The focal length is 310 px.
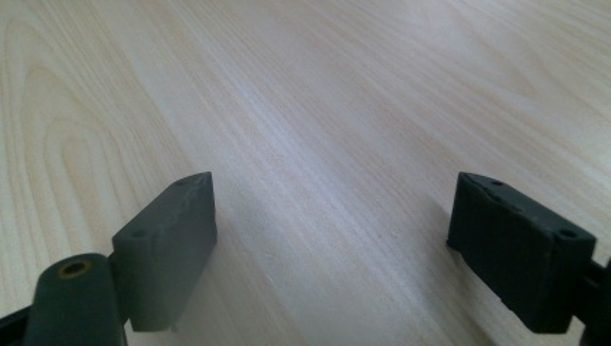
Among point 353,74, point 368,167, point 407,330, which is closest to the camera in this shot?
point 407,330

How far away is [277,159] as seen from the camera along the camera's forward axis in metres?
0.118

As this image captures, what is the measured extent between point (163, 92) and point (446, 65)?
0.412 feet

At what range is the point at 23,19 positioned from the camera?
159 mm

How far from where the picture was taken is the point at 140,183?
4.44 inches

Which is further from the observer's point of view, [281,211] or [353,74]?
[353,74]

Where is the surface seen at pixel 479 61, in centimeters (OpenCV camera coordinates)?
(8.0, -5.1, 14.2)

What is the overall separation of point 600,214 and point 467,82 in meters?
0.068

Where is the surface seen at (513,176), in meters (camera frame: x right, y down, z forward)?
(0.076, 0.001, 0.113)

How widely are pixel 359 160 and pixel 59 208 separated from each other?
10.8 cm

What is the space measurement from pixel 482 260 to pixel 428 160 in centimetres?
4.9

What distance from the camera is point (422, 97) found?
0.433 ft

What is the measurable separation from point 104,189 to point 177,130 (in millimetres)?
34

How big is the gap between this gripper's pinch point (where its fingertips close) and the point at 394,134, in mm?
35

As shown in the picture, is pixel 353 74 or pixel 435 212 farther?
pixel 353 74

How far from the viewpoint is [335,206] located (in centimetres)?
10.8

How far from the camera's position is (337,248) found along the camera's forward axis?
101 millimetres

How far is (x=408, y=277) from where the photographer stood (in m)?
0.097

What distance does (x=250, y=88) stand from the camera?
5.32 inches

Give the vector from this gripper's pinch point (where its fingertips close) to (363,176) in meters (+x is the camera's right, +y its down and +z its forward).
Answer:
(0.013, -0.005, 0.002)

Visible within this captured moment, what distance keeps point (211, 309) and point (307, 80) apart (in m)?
0.097

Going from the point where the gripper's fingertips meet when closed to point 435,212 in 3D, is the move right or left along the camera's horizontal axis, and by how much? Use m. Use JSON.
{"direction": "right", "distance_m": 0.036}

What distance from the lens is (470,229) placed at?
0.260 ft

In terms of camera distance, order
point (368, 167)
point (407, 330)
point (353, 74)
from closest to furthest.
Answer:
point (407, 330) → point (368, 167) → point (353, 74)

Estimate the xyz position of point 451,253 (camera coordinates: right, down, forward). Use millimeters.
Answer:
(47, 26, 100)

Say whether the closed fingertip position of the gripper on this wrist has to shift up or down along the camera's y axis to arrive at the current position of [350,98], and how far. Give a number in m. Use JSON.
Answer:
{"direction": "up", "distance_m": 0.038}
